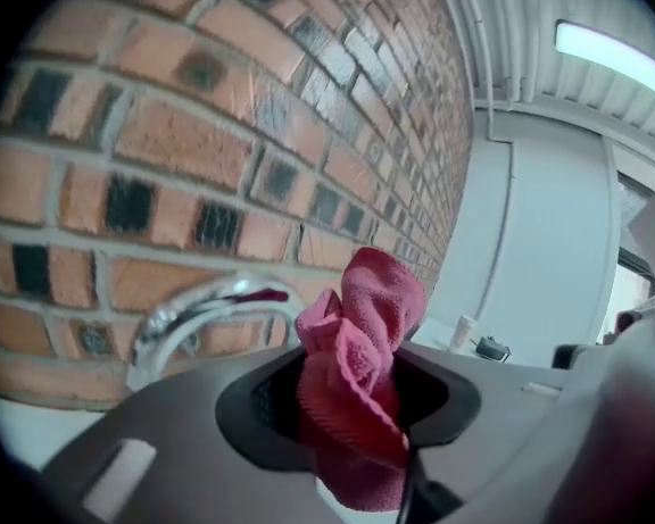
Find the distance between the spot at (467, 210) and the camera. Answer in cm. Approx. 104 centimetres.
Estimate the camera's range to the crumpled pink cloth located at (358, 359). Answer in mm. Approx. 68 millimetres.
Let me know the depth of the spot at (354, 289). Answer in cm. Approx. 9 centimetres.
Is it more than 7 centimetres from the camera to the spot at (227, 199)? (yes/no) Yes.
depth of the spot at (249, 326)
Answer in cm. Approx. 20 centimetres.
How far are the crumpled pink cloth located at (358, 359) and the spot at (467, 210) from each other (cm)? Approx. 150 centimetres.
